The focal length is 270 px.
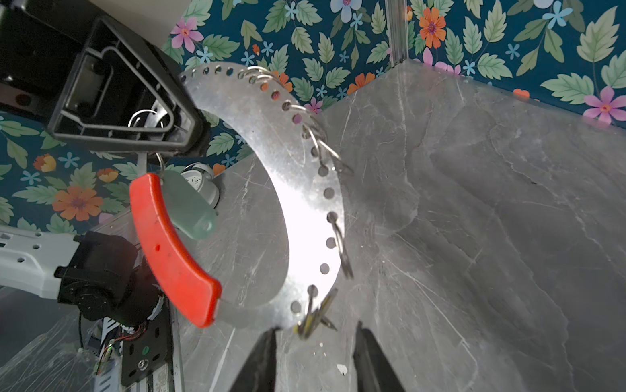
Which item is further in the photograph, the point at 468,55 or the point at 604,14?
the point at 468,55

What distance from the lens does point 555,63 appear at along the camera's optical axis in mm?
459

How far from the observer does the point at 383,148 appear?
534 mm

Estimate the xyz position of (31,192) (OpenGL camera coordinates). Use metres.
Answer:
(-0.584, 0.008, -0.566)

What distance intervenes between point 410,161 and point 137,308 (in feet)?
1.622

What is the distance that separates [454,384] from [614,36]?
0.502m

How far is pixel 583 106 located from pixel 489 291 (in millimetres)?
378

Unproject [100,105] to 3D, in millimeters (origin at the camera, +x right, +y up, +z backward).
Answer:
(-114, 46, -144)

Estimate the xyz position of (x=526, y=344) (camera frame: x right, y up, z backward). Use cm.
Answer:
(22.1, -14.3, -28.3)

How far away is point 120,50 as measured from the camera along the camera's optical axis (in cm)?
13.7

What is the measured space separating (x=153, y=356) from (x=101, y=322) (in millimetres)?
133

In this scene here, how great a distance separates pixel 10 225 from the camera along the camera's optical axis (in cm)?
57.9

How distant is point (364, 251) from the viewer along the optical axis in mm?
405

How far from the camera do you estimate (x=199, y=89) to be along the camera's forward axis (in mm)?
135

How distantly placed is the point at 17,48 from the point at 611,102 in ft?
2.242

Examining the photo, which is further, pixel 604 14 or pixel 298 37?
pixel 298 37

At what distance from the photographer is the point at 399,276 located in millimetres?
367

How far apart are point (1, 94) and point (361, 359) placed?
0.198 metres

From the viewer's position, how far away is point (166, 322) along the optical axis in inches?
16.63

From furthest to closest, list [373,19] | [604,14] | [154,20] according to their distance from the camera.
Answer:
[373,19]
[604,14]
[154,20]

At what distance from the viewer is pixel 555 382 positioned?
25.9cm

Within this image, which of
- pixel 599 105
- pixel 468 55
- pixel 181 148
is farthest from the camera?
pixel 468 55

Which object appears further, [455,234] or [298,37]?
[298,37]
